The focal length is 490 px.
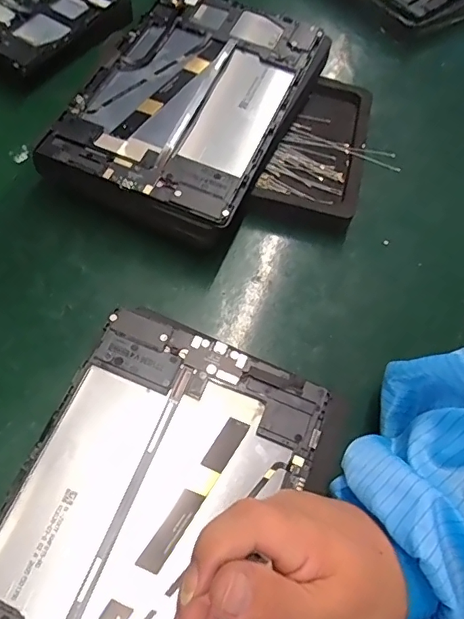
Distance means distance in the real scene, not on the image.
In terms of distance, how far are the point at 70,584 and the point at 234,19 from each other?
1.506ft

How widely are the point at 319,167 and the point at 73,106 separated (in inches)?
7.96

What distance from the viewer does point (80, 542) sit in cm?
25.1

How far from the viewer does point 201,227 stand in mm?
339

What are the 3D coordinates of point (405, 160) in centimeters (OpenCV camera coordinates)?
(15.0, -13.0, 44.1)

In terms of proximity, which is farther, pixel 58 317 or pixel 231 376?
pixel 58 317

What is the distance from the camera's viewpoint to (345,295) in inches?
14.84

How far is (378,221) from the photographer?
1.340 ft

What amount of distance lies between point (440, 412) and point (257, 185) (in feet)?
0.732

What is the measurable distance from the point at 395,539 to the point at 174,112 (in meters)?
0.325

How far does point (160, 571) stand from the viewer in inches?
9.86

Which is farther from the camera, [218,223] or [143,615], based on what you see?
[218,223]

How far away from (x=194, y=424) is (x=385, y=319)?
0.171 m

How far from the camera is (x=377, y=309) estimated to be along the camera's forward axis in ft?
1.235

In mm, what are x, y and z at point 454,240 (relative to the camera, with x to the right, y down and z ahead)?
(178, -55, 409)

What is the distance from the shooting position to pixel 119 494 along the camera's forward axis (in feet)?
0.873

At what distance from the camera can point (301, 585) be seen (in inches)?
7.47

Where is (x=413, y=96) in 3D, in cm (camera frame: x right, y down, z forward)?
(17.6, -20.8, 49.6)

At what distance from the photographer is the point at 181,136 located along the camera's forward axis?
0.361 m

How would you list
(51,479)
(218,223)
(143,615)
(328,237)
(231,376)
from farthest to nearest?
(328,237)
(218,223)
(231,376)
(51,479)
(143,615)

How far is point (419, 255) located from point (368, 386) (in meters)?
0.126

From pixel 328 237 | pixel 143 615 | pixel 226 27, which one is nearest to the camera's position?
pixel 143 615

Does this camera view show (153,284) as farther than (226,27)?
No
